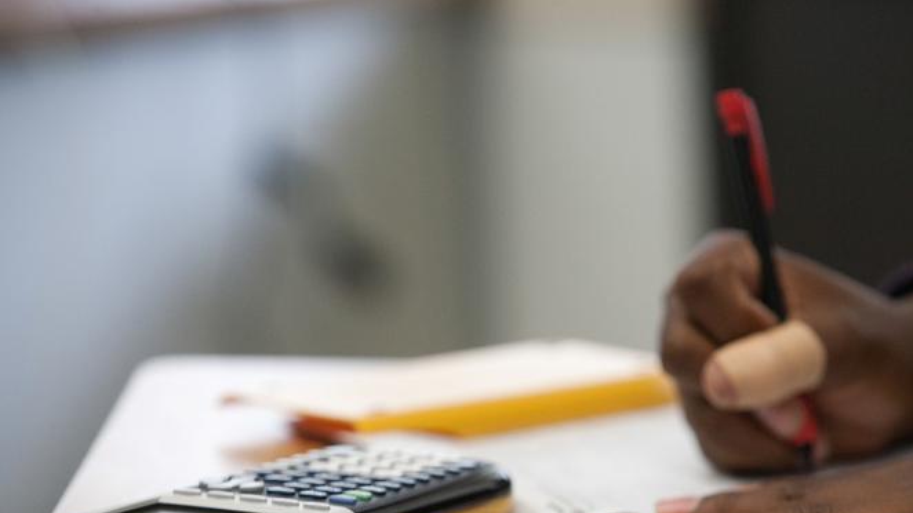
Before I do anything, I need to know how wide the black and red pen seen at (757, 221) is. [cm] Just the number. 1.0
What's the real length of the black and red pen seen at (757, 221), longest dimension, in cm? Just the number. 17.5
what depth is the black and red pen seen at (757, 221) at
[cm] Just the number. 92.6
